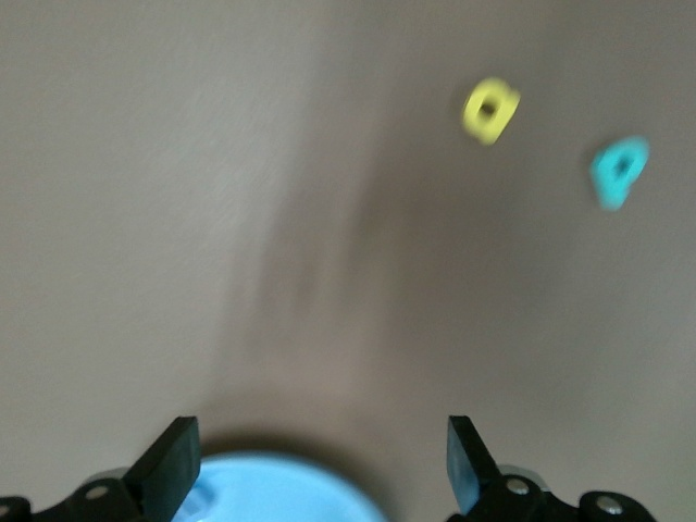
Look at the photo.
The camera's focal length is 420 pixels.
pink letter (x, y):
No pink letter visible
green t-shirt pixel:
Not found
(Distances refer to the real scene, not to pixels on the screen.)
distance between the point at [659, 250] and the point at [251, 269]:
25 centimetres
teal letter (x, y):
[620, 171]
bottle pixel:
Not in the image
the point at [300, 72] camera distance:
22 centimetres
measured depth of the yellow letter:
23 centimetres
